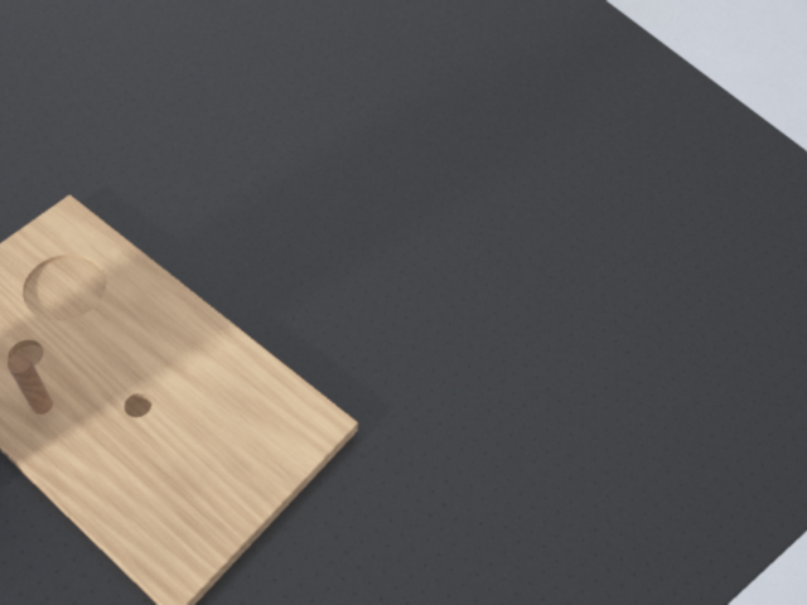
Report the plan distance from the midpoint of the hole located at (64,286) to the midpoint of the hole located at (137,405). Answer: 0.08 meters.
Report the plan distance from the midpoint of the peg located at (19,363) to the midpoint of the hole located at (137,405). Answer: 0.05 meters.
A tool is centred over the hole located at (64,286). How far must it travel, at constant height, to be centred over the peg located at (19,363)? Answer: 0.07 meters.
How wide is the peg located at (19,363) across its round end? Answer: 0.01 meters.
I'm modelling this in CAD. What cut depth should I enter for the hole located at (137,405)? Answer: 0.01 meters.
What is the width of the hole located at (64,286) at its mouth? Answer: 0.04 meters.
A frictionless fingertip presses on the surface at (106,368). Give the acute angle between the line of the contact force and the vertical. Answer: 0 deg.
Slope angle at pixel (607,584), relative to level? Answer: 0 deg.
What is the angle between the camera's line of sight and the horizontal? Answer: 56 deg.
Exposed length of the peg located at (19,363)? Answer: 0.04 meters.
